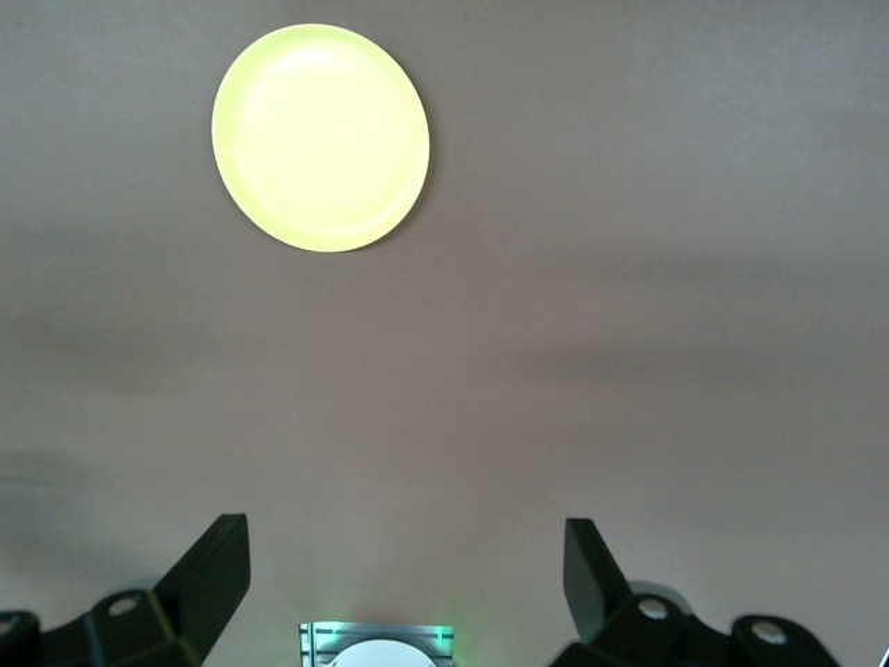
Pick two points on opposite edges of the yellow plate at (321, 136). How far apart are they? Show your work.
Real size ~ 18.7 cm
Edge pixels: (211, 138), (429, 138)
Size in the image = 429 - 211 = 218 px
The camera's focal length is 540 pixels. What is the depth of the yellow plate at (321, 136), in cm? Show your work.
Distance from the camera = focal length * real size / size in the image = 540 * 18.7 / 218 = 46.3 cm
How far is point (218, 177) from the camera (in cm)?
48.7
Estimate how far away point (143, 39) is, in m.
0.448
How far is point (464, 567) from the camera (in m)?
0.645
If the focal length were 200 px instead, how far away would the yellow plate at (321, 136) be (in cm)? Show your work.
Distance from the camera = focal length * real size / size in the image = 200 * 18.7 / 218 = 17.2 cm
